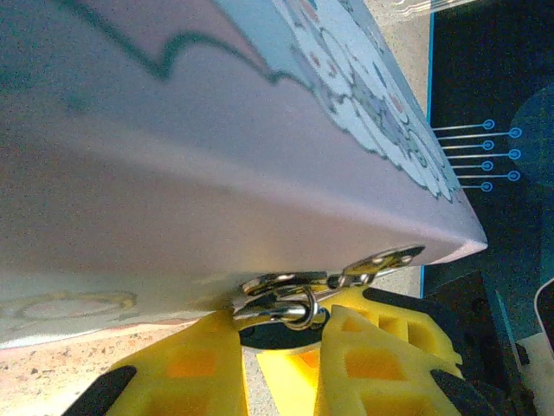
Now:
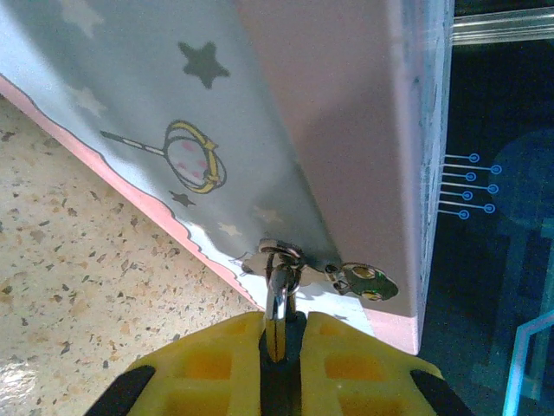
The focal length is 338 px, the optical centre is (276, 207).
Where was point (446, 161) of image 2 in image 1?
[459, 133]
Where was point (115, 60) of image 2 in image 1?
out of view
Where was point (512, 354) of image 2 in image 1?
out of view
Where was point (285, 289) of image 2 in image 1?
moved
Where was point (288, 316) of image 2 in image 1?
moved
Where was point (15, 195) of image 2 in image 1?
out of view
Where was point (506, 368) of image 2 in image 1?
out of view
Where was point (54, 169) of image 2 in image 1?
out of view
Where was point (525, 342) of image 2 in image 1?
out of view
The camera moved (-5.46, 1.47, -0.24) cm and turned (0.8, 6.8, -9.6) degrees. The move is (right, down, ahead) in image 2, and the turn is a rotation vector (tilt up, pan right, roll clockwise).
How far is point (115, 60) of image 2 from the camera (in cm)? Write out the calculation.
Match in image 1: out of view, so can't triangulate
Estimated depth: about 4.6 cm
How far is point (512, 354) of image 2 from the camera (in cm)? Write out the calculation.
Match in image 1: out of view, so can't triangulate
Estimated depth: about 56.5 cm
